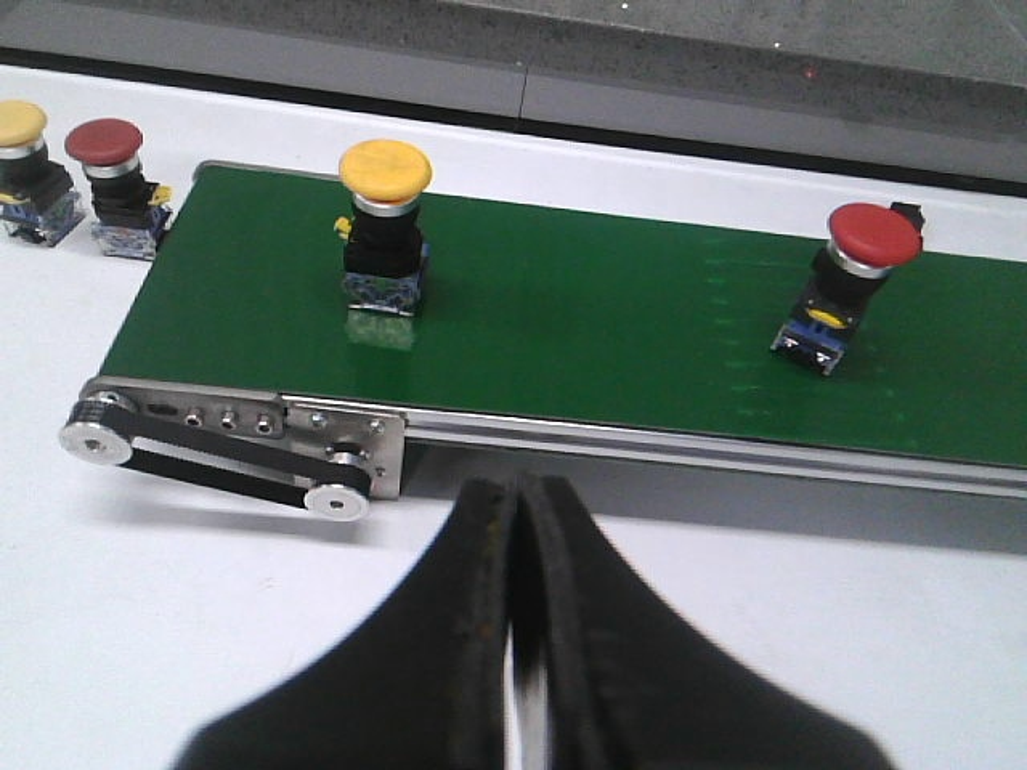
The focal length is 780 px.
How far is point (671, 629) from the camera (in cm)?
7.7
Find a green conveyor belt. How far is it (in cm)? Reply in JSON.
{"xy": [562, 313], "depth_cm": 38.2}
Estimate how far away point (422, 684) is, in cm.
6.6
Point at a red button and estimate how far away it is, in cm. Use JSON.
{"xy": [872, 233], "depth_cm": 32.6}
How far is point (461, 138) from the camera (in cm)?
59.2
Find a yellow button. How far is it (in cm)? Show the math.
Location: (382, 169)
Endpoints: (339, 170), (430, 170)
Size in the image = 430 − 339 = 91 px
Real size ≈ 3.7 cm
Distance = focal length × real size ÷ size in the image = 780 × 3.7 ÷ 91 = 31.7 cm
